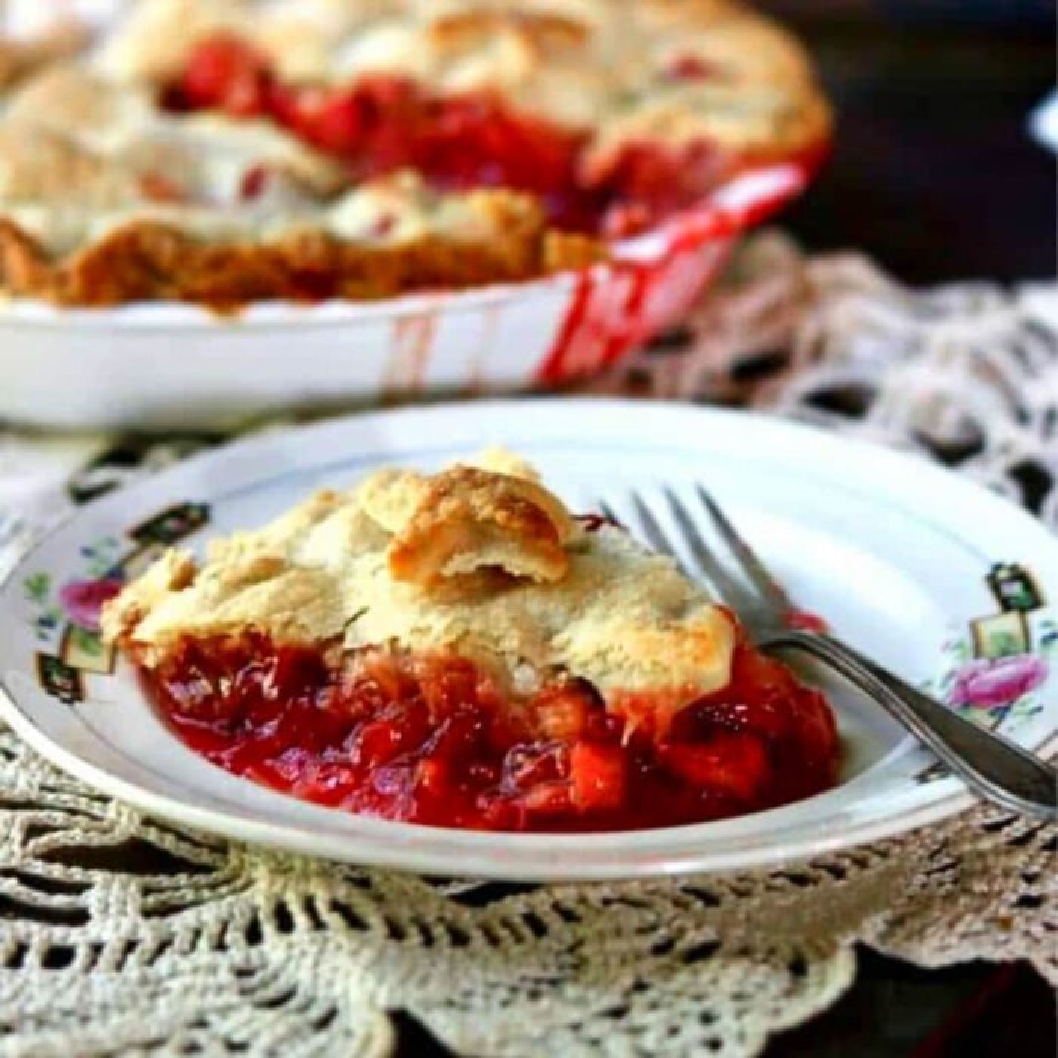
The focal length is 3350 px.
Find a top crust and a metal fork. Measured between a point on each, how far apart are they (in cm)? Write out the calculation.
Top crust: pixel (448, 588), depth ≈ 59.1 cm
Metal fork: pixel (875, 680), depth ≈ 58.9 cm
Gap across the image ≈ 7.7 cm
Depth gap = 59.1 - 58.9 = 0.2 cm
Straight-line distance = √(gap across the image² + depth gap²) = √(7.7² + 0.2²) = 7.7 cm
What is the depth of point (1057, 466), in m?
0.743
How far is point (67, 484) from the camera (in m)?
0.742
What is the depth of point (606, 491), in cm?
68.8
